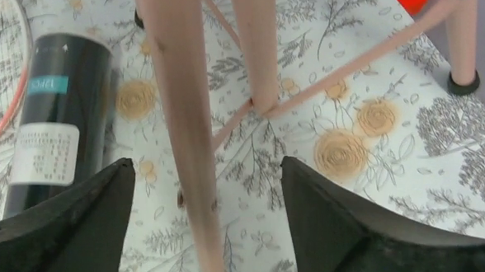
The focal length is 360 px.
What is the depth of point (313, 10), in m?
0.318
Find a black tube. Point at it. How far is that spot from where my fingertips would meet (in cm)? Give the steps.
Where the fingertips would meet: at (206, 166), depth: about 14.9 cm
Black tube: at (58, 152), depth: about 25.4 cm
Ahead = object depth - fingertip depth = 25.4 - 14.9 = 10.5 cm
Right of the fingertips: about -10.7 cm
Down from the fingertips: about 0.4 cm
Straight-line distance = sqrt(ahead^2 + right^2 + down^2) = sqrt(10.5^2 + (-10.7)^2 + 0.4^2) = 15.0 cm
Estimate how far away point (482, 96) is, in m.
0.271
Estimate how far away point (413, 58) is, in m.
0.286
